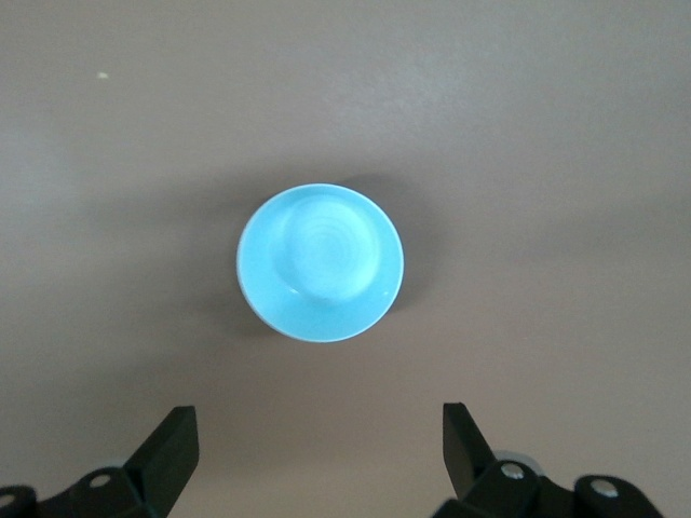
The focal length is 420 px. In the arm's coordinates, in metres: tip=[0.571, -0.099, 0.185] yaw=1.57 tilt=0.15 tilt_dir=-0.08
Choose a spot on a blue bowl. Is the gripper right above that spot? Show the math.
Blue bowl: pixel (320, 250)
Where the gripper would land: (335, 270)
Offset right in the picture: about -0.012 m
Offset up in the picture: about 0.017 m
Picture right, in the arm's axes = (cos(yaw), sin(yaw)) = (cos(1.57), sin(1.57)) = (0.001, 1.000)
Picture up, in the arm's axes = (-sin(yaw), cos(yaw)) = (-1.000, 0.001)
Move = offset right * picture right + offset up * picture up = -0.012 * (0.001, 1.000) + 0.017 * (-1.000, 0.001) = (-0.017, -0.012) m
Target = tip + move = (0.571, -0.099) + (-0.017, -0.012) = (0.554, -0.111) m
Distance to move = sqrt((-0.017)^2 + (-0.012)^2) = 0.021 m
Lined up (within 0.02 m)? 0.021 >= 0.02, so no
